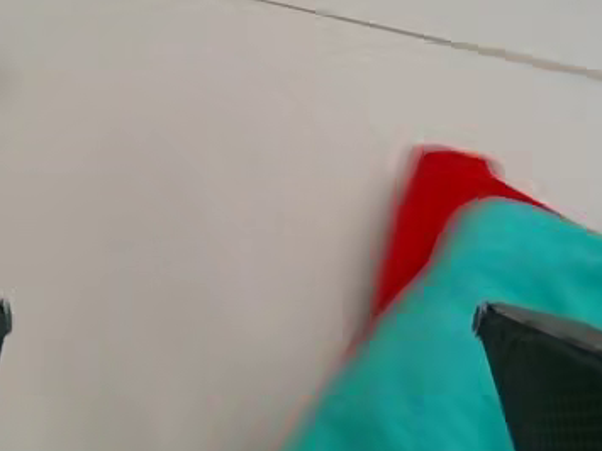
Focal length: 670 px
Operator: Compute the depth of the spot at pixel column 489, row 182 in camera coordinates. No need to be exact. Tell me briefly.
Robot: Maybe 12in.
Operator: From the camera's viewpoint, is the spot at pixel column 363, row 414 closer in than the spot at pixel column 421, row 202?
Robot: yep
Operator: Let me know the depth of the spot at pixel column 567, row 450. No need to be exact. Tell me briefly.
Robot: 3in from the camera.
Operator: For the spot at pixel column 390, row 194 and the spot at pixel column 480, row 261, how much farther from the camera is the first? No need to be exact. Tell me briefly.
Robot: Just about 3in.
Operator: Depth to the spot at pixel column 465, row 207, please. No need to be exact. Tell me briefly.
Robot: 12in or so.
